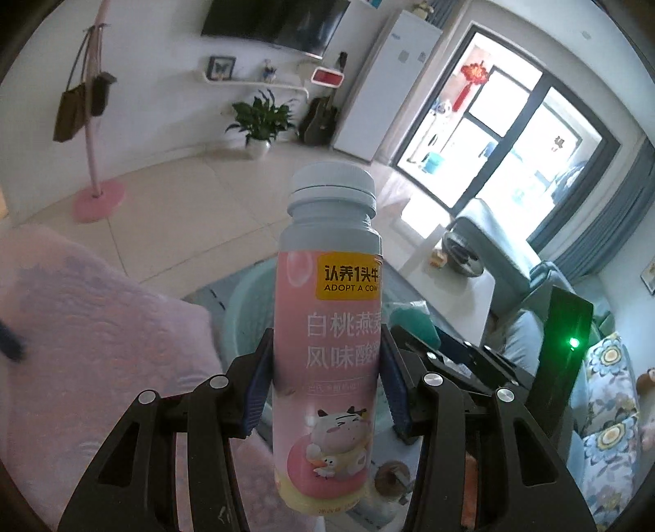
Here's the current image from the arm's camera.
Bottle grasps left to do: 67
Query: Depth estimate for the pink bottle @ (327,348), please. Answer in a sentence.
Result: The pink bottle @ (327,348) sits about 0.3 feet away.
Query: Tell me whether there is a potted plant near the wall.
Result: Yes, there is one.
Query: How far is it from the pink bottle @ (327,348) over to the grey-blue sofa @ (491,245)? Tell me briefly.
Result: Just about 5.6 feet.
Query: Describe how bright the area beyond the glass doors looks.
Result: Very bright, partly overexposed.
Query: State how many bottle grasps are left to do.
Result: There are 67 bottle grasps left to do.
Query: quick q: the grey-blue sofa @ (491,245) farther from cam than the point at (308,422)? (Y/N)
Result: Y
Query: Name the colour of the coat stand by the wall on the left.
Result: The coat stand is pink.
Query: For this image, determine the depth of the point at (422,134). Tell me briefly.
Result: About 9.5 feet.
